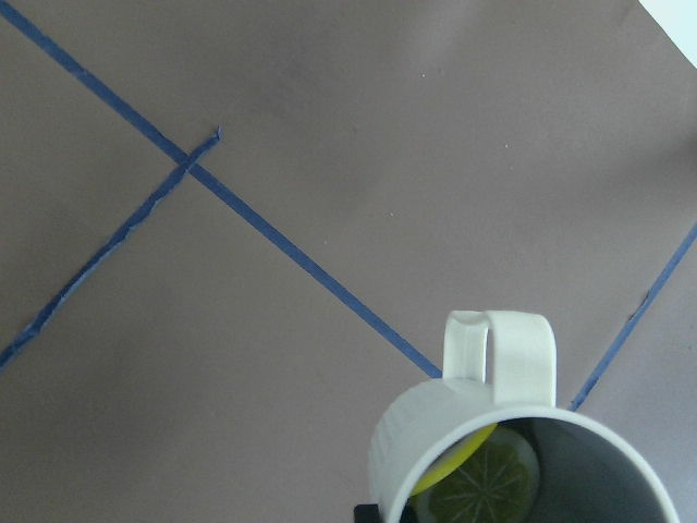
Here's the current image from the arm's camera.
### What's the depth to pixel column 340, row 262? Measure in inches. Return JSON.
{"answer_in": 16.3}

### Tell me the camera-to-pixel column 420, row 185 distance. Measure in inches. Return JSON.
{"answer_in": 16.9}

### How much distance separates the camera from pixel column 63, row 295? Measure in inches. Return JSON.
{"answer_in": 14.4}

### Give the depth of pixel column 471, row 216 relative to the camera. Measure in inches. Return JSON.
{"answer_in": 17.4}

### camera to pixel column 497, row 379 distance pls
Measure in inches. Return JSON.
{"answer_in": 7.9}

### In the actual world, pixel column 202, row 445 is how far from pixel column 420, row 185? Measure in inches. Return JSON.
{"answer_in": 10.7}

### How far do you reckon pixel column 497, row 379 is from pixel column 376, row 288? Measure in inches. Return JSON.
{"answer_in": 8.9}

